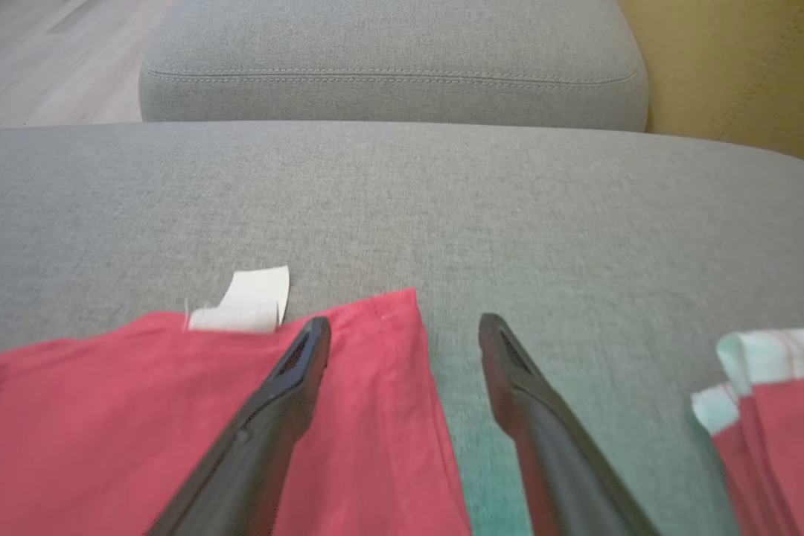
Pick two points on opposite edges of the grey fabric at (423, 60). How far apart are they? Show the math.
True size ≈ 50.3 cm
Edge pixels: (147, 55), (643, 65)
Size in pixels = √((643 - 147)² + (65 - 55)²) = 496 px
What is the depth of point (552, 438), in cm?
6.8
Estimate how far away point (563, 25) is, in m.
0.35
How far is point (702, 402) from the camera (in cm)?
12.0
